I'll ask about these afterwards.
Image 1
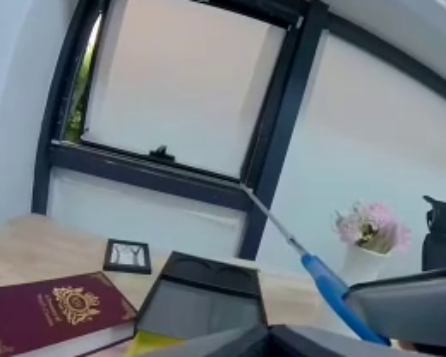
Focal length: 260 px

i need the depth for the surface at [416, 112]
113.2 centimeters

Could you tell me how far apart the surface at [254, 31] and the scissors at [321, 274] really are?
120.0 centimeters

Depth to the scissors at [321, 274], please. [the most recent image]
15.2 centimeters

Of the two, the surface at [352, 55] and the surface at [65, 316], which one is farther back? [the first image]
The surface at [352, 55]

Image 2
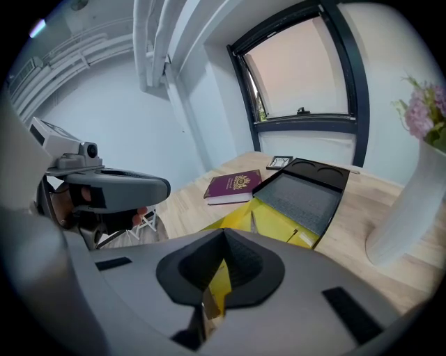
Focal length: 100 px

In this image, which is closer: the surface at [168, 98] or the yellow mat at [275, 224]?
The yellow mat at [275, 224]

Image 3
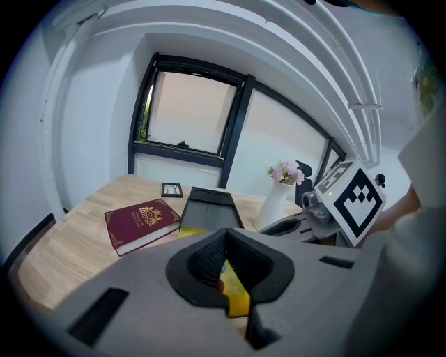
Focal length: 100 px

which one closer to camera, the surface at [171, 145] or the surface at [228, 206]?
The surface at [228, 206]

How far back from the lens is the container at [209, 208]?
41.0 centimeters

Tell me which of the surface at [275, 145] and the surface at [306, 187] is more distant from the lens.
The surface at [275, 145]

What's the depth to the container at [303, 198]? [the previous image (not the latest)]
22.2 centimeters

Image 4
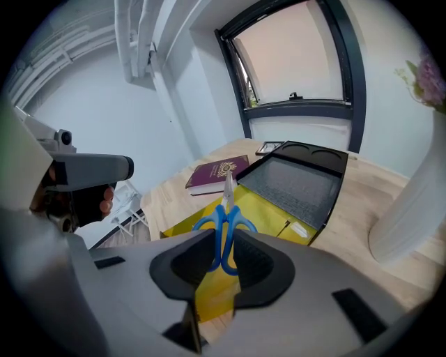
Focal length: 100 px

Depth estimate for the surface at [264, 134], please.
96.9 centimeters

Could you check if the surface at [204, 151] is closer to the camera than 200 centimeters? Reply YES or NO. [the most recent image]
YES

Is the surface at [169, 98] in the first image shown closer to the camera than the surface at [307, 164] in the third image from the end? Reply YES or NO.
NO

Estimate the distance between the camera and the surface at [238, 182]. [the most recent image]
25.9 centimeters

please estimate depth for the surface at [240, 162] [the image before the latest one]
111.2 centimeters

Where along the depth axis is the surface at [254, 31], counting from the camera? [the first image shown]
110.0 centimeters

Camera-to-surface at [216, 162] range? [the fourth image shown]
43.8 centimeters

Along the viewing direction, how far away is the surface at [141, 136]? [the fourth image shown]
125.8 centimeters

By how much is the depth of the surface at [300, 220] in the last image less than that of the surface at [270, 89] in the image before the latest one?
72.6 centimeters

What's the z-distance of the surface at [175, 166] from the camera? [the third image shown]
96.7 centimeters

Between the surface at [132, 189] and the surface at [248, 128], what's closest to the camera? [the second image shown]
The surface at [132, 189]

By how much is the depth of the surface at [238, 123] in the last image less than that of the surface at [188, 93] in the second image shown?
22.5 centimeters

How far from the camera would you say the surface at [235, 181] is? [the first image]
121.1 centimeters

